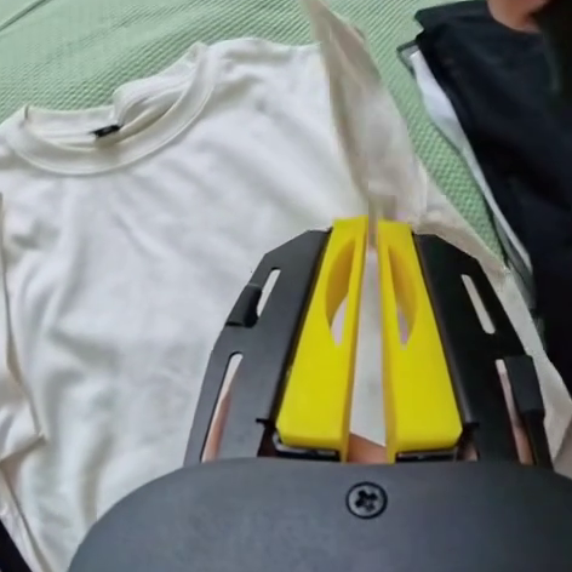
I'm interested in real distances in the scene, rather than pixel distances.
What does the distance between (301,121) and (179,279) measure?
200 mm

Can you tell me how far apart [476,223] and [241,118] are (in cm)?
27.7

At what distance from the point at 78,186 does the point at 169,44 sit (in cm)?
20.2

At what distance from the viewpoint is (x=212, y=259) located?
29.6 cm

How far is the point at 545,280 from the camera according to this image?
27.2cm

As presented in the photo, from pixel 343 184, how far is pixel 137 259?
8.04 inches

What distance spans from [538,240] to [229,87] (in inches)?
14.36

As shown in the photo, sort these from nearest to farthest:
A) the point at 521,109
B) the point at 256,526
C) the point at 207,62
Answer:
the point at 256,526, the point at 521,109, the point at 207,62

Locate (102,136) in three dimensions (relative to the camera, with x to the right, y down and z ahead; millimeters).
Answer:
(-190, -138, 300)

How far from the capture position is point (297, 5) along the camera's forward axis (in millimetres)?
380

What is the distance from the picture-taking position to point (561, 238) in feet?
0.838

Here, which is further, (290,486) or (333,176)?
(333,176)

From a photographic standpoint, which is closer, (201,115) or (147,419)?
(147,419)

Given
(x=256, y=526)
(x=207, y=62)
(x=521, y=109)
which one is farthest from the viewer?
(x=207, y=62)

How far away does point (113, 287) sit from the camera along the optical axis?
28.2 centimetres

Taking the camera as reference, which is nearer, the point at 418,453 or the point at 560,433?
the point at 418,453

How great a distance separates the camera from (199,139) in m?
0.316

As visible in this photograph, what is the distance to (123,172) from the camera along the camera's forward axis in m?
0.302

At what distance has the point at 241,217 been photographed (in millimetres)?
306

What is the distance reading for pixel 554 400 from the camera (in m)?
0.292

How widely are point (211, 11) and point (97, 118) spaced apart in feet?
0.687

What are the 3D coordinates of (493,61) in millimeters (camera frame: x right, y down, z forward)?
(219, -248, 271)

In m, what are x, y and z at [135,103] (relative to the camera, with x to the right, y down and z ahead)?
(-0.160, -0.172, 0.300)
